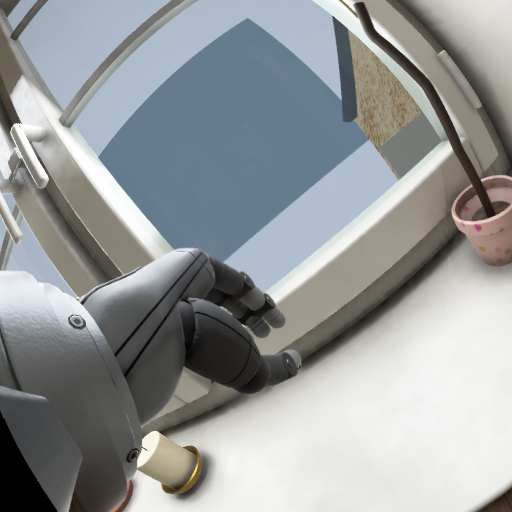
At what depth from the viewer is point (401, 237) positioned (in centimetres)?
24.9

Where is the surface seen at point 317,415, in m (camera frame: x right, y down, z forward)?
(0.068, 0.177, 0.226)

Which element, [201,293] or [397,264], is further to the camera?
[397,264]

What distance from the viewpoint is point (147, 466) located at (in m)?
0.20

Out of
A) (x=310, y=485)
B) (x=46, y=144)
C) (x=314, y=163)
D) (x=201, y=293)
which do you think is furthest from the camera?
(x=314, y=163)

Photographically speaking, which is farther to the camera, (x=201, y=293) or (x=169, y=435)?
(x=169, y=435)

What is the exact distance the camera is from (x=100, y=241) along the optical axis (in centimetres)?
27.2

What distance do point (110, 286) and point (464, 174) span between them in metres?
0.37

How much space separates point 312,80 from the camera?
8206 millimetres

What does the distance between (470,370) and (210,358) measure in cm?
21.4

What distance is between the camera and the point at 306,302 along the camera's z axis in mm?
276

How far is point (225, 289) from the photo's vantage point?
135 millimetres

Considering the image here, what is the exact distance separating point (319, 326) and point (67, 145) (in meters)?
0.43

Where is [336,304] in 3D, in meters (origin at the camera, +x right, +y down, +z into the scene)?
(0.095, 0.057, 0.275)

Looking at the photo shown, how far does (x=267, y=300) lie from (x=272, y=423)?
0.704 ft

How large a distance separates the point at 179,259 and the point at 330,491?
0.23 meters

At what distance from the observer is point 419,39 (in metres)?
0.18

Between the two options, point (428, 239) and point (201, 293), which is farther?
point (428, 239)

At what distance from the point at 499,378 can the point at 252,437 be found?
284 millimetres

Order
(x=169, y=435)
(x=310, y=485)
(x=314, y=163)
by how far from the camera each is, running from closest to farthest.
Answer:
(x=310, y=485) → (x=169, y=435) → (x=314, y=163)

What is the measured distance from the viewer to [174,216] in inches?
396.69

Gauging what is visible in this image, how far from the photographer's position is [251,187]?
959.4 cm

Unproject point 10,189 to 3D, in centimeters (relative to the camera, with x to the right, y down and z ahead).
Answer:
(-39.1, -10.6, 23.8)
